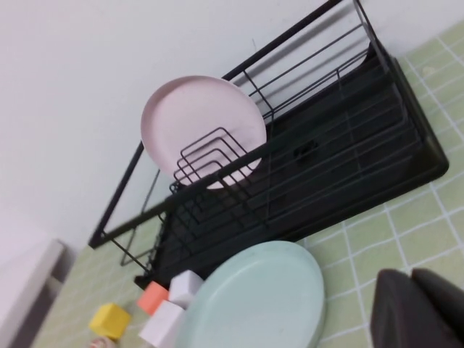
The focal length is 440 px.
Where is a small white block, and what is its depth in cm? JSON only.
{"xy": [185, 284], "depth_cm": 54.3}
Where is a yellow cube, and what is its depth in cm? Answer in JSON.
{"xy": [110, 320], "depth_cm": 58.3}
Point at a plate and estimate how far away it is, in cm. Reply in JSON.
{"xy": [206, 109], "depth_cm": 64.8}
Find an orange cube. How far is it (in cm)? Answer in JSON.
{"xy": [155, 293], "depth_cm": 56.1}
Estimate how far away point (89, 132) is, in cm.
78.6
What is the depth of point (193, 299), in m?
0.530
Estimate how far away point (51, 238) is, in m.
0.956
